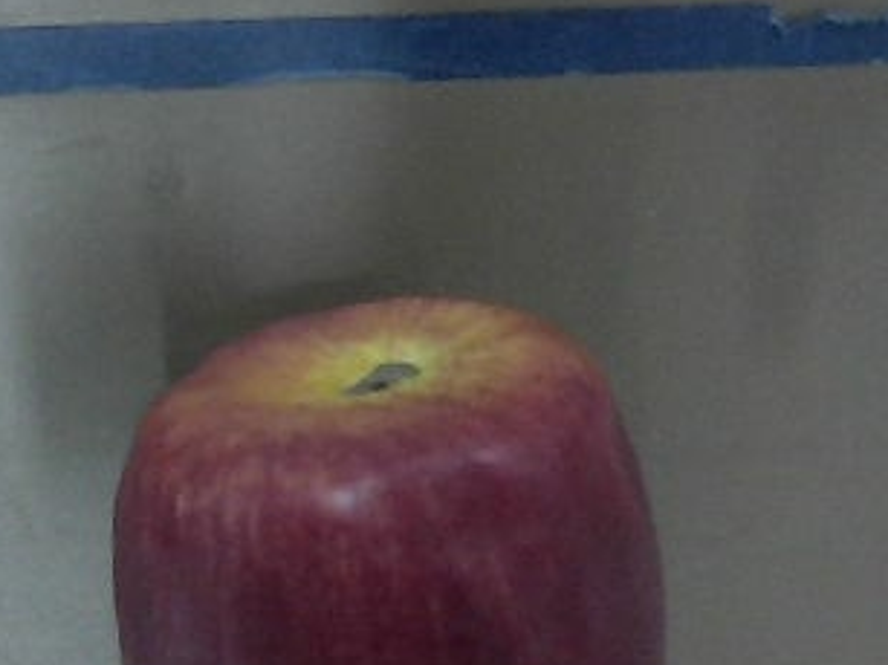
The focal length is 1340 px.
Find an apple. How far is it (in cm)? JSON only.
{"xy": [389, 579], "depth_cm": 15.2}
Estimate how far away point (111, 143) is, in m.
0.202
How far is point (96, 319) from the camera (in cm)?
20.9
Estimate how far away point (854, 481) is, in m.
0.225
